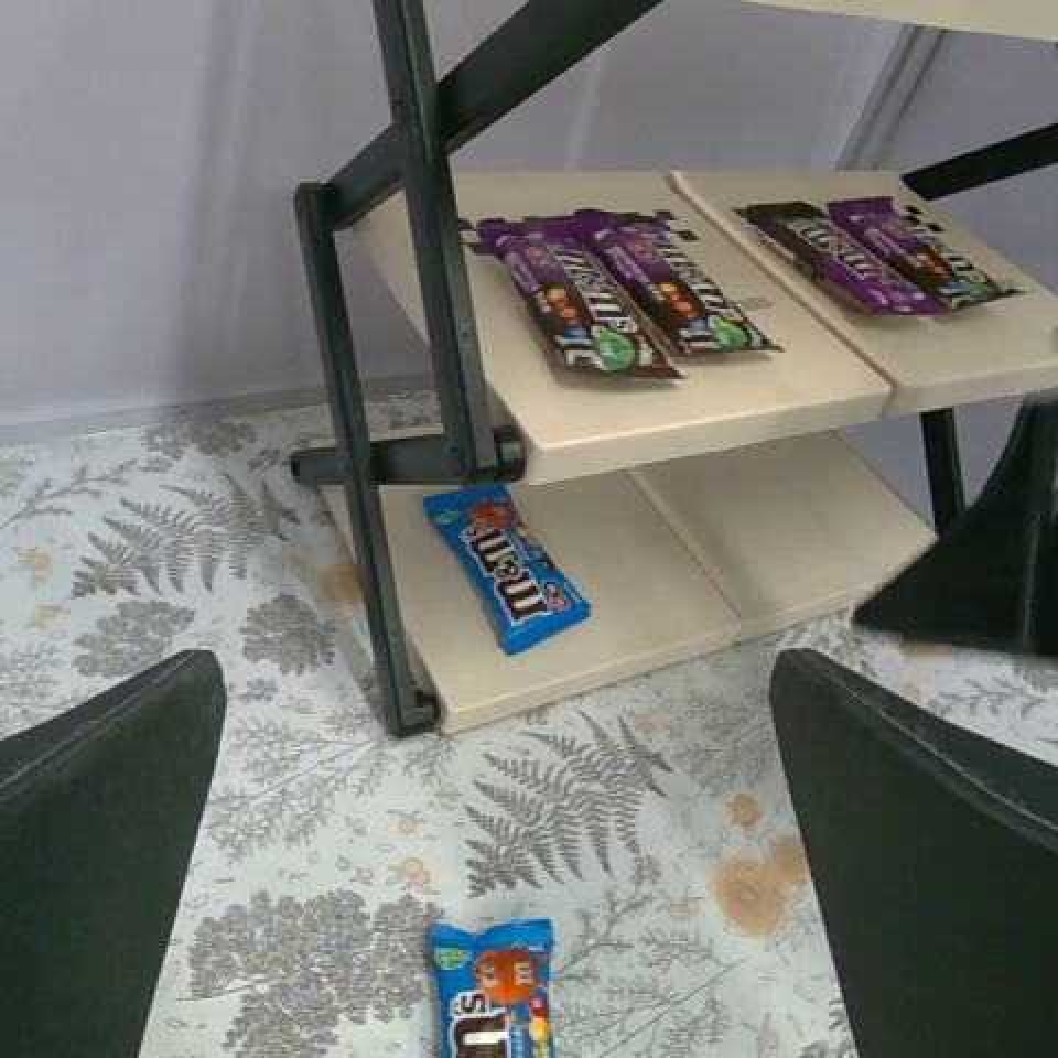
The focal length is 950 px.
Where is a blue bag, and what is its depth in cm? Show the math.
Position in the image: (494, 997)
Edges: (437, 988), (547, 988)
Size in pixels = 547 - 437 = 110 px
True size ~ 5.3 cm
Distance = focal length * true size / size in pixels = 950 * 5.3 / 110 = 45.8 cm
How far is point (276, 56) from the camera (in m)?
0.57
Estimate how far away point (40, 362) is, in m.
0.64
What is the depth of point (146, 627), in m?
0.57
